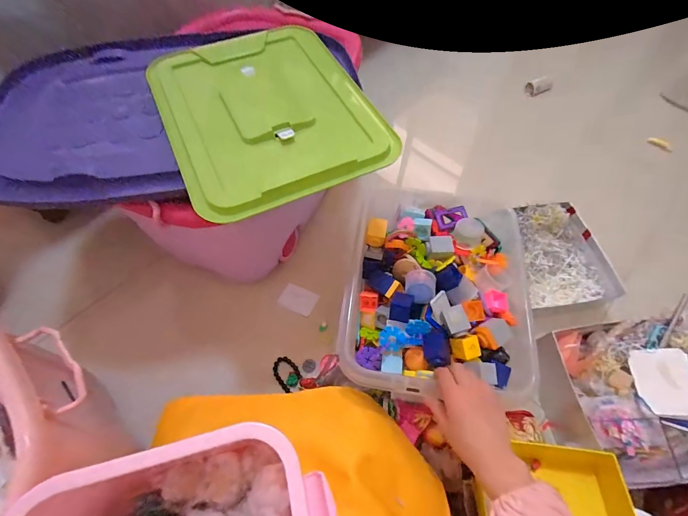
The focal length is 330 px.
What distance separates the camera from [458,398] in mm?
399

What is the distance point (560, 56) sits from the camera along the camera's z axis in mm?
1790

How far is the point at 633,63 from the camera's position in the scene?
152.1 cm

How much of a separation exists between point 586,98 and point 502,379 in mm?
1921

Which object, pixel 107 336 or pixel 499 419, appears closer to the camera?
pixel 499 419

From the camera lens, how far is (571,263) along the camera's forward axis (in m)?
0.680

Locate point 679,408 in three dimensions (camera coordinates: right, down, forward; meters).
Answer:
(0.502, 0.226, 0.488)

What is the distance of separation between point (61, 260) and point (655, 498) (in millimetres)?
1220

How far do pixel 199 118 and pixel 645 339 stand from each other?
78.3 centimetres

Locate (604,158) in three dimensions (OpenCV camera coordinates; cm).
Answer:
(135.6, -51.7, 169.7)

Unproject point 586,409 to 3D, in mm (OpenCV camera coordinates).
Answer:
(402, 251, 542)

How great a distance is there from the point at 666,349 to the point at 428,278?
0.385m

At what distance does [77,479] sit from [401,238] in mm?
512

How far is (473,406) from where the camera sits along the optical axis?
391mm

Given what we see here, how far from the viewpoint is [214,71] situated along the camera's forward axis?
1.728ft

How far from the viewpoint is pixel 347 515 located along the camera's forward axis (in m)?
0.384

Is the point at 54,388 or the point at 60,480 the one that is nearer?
the point at 60,480

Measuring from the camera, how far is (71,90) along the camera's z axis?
0.453 m

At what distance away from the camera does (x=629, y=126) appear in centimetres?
155.0

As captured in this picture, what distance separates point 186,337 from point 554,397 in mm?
765

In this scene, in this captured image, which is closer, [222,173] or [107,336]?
[222,173]

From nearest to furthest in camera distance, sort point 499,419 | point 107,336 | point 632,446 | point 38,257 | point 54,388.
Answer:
1. point 499,419
2. point 54,388
3. point 632,446
4. point 107,336
5. point 38,257

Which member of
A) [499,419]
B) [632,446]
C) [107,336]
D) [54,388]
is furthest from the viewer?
[107,336]
